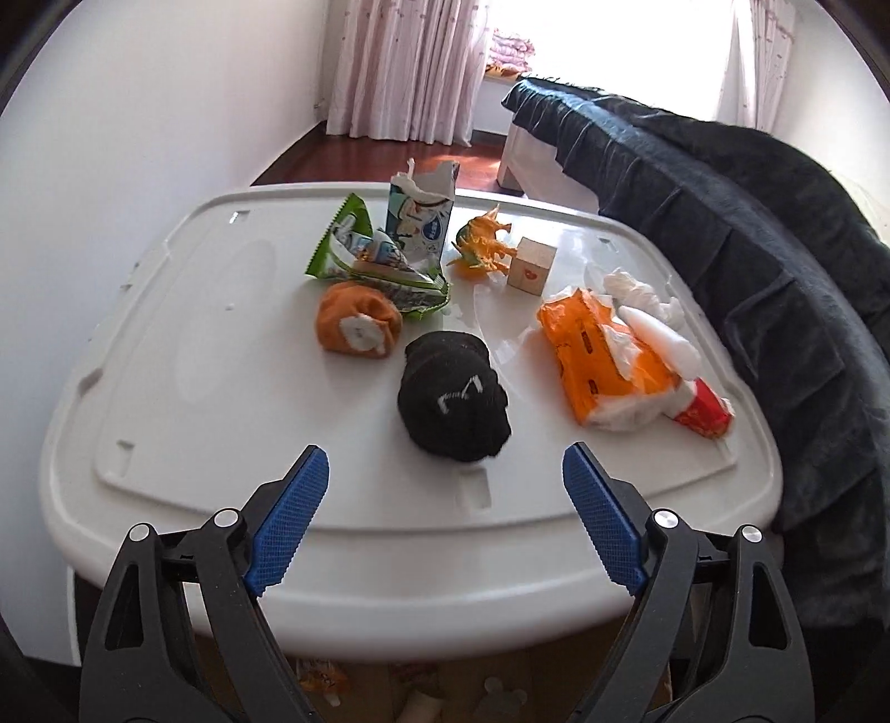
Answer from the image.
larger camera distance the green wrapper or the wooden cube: the wooden cube
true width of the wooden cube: 3.3cm
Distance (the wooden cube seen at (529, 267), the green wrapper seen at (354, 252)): 14.6cm
